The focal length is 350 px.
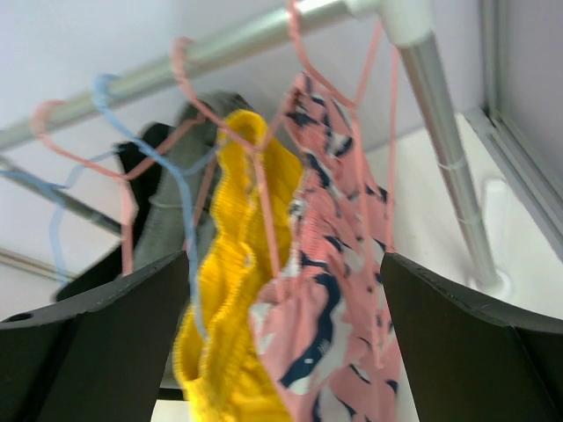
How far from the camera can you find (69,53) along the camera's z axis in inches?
18.96

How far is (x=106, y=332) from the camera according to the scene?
0.082 m

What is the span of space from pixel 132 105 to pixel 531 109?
68.3 cm

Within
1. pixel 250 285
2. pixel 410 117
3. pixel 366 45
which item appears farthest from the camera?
pixel 410 117

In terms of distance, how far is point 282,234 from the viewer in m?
0.404

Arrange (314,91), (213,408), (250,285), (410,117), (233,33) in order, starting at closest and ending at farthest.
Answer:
(233,33) → (213,408) → (250,285) → (314,91) → (410,117)

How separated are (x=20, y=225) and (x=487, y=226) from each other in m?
1.006

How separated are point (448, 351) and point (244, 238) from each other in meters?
0.278

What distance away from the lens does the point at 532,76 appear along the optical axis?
52.5 cm

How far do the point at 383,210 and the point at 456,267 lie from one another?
0.570ft

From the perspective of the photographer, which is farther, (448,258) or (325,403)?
(448,258)

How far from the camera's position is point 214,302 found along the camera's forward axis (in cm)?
33.2

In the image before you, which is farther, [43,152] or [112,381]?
[43,152]

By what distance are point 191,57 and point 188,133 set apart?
0.850 feet

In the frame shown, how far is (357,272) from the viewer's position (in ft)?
1.243

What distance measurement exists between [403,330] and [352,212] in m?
0.311

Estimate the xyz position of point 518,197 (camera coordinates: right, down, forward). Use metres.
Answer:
(0.392, -0.047, 0.572)

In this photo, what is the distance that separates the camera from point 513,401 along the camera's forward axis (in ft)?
0.215

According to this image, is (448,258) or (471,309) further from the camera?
(448,258)

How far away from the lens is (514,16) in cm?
51.0

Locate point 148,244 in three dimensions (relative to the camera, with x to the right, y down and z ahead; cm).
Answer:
(-18.0, 2.7, 41.6)

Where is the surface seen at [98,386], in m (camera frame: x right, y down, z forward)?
(-0.047, 0.039, 0.079)

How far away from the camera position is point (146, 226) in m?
0.432
